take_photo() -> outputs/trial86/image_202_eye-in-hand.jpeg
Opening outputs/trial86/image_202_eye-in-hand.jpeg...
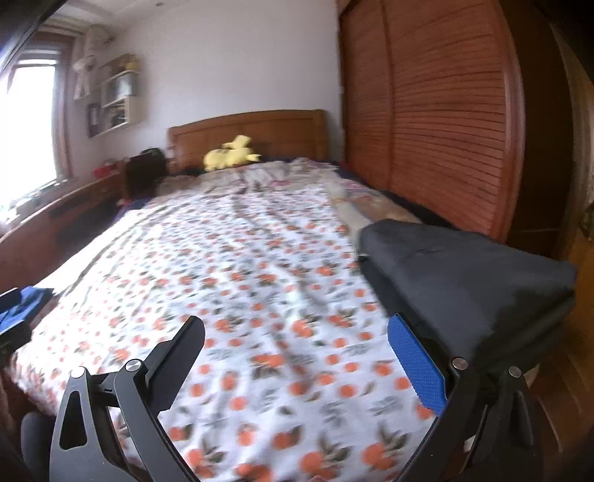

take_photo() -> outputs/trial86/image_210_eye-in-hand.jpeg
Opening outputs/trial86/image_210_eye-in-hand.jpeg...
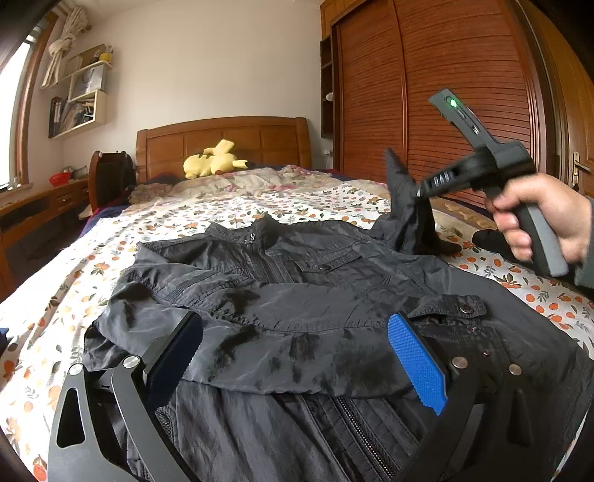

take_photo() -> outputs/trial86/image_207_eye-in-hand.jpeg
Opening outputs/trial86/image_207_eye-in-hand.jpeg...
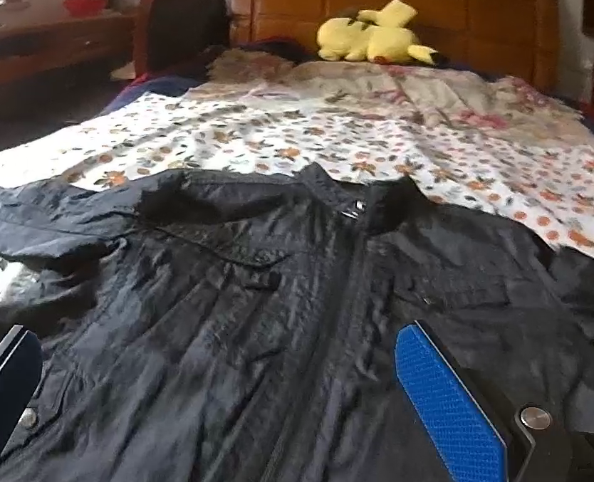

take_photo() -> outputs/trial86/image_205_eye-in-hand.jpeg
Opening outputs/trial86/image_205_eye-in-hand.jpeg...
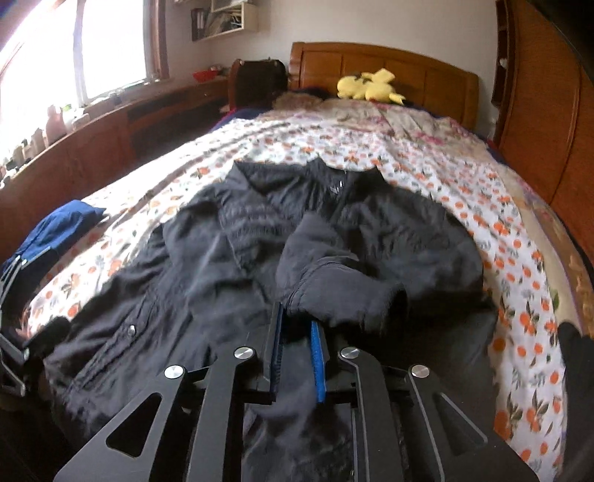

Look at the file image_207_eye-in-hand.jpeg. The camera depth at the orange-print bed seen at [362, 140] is 88 cm.
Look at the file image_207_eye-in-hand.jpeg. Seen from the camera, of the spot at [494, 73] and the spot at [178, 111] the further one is the spot at [494, 73].
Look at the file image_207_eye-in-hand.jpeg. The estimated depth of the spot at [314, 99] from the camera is 123 cm.
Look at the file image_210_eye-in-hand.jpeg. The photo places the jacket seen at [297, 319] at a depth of 24 cm.
